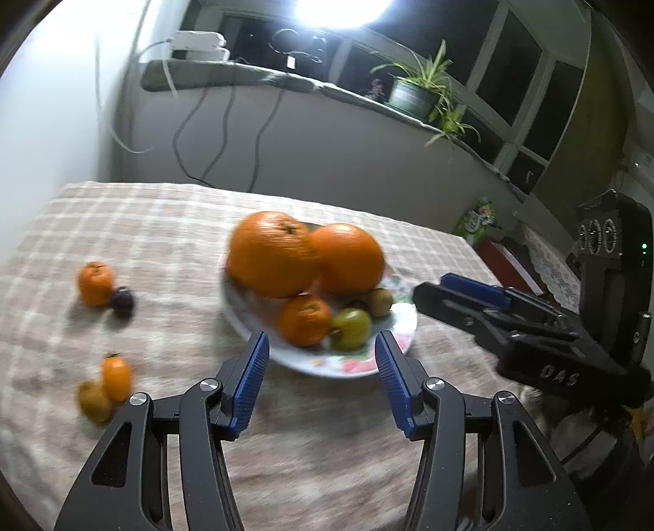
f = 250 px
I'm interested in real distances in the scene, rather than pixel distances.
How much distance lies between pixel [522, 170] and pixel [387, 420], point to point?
254.0 cm

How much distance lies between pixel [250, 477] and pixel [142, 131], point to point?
66.9 cm

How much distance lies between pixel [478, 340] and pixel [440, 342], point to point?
15.8 cm

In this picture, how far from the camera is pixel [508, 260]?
75.7 cm

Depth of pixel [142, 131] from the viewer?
41.3 cm

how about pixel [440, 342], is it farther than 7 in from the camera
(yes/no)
yes

